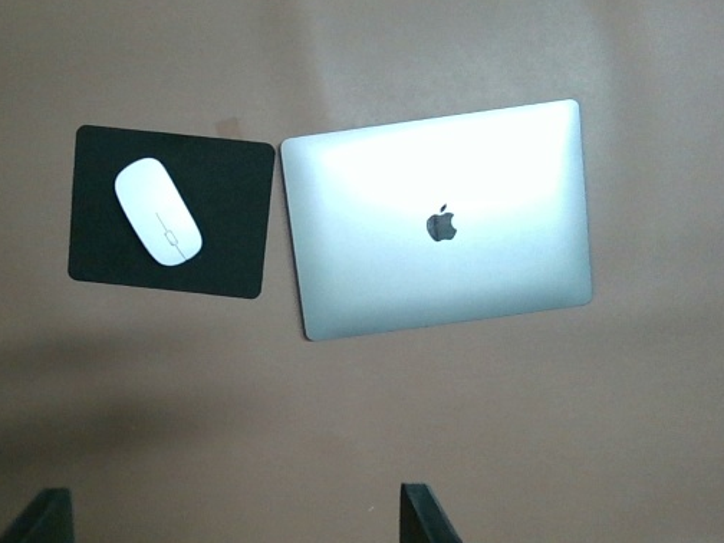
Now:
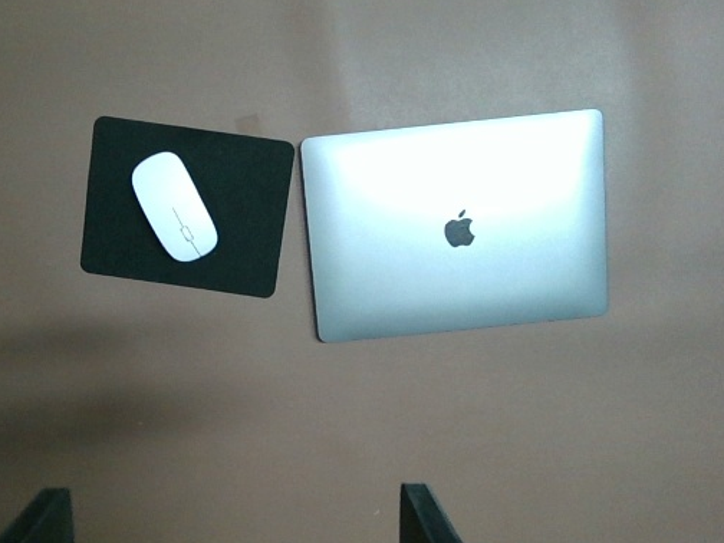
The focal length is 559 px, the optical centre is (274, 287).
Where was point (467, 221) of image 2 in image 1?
[449, 216]
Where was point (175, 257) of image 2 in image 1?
[161, 262]
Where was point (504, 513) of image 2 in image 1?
[499, 505]
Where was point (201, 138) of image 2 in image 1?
[182, 143]
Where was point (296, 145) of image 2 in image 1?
[276, 147]
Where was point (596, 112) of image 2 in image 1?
[573, 102]
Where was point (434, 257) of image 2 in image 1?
[417, 253]
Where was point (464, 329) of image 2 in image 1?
[451, 323]
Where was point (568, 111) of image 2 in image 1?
[545, 102]
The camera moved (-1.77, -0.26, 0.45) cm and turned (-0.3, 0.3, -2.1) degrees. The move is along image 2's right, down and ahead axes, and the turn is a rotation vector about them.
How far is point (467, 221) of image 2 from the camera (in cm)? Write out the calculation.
In image 1: (449, 216)
Lens distortion: small
Without the rotation = (449, 216) rotated by (0.3, -0.3, 2.1) degrees = (448, 220)
Parallax in x = 448 - 467 = -19 px
Pixels from centre = 448 - 274 = 174 px
Depth = (focal length × move right - pixels from centre × move ahead) / parallax = (559 × (-1.77) - 174 × 0.45) / (-19) = (-989.43 - 78.3) / (-19) = -1067.73 / (-19) = 56.2 cm
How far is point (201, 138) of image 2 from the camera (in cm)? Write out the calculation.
In image 1: (182, 143)
Lens distortion: small
Without the rotation = (182, 143) rotated by (0.3, -0.3, 2.1) degrees = (184, 136)
Parallax in x = 184 - 201 = -17 px
Pixels from centre = 184 - 274 = -90 px
Depth = (focal length × move right - pixels from centre × move ahead) / parallax = (559 × (-1.77) - (-90) × 0.45) / (-17) = (-989.43 - (-40.5)) / (-17) = -948.93 / (-17) = 55.8 cm
